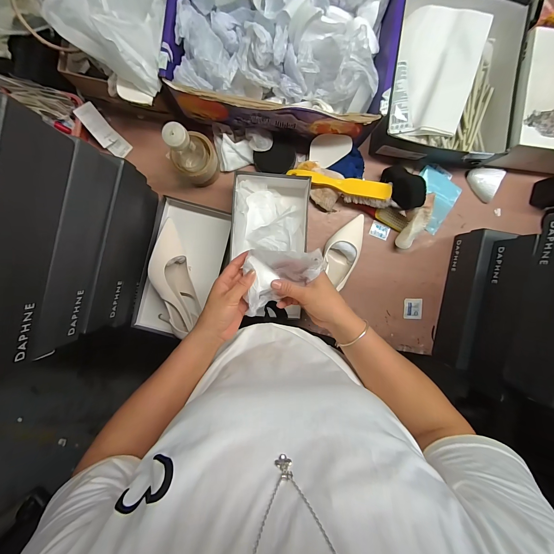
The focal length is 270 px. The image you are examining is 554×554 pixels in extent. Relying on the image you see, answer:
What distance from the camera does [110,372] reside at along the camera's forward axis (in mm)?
1348

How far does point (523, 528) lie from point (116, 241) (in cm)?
59.4

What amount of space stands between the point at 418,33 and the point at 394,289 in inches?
21.93

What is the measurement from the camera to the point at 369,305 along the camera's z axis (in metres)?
0.649

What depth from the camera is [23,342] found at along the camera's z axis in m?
0.336

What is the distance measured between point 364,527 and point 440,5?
2.865ft

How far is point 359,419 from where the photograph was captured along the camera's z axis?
0.251 meters

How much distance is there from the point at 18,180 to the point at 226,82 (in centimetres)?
36.8

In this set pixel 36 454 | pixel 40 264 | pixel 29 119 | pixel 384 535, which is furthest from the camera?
pixel 36 454

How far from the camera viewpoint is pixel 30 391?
4.200 ft

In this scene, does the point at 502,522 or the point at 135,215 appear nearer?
the point at 502,522

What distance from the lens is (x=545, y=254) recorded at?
0.441 metres

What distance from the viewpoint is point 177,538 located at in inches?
6.99

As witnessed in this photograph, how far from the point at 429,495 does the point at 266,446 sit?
127mm

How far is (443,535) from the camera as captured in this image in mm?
179

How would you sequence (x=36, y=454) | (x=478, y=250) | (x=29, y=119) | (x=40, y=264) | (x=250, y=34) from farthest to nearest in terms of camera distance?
1. (x=36, y=454)
2. (x=478, y=250)
3. (x=250, y=34)
4. (x=40, y=264)
5. (x=29, y=119)

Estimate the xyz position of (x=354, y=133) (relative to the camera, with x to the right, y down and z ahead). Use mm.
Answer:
(156, -287, 543)

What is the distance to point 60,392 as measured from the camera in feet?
4.278

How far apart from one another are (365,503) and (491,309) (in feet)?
1.648

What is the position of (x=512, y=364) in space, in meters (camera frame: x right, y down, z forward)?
(0.389, 0.144, 0.447)

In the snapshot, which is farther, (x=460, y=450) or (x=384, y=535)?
(x=460, y=450)

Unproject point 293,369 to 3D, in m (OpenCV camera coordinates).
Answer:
(0.021, 0.117, 0.343)

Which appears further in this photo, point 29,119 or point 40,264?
point 40,264
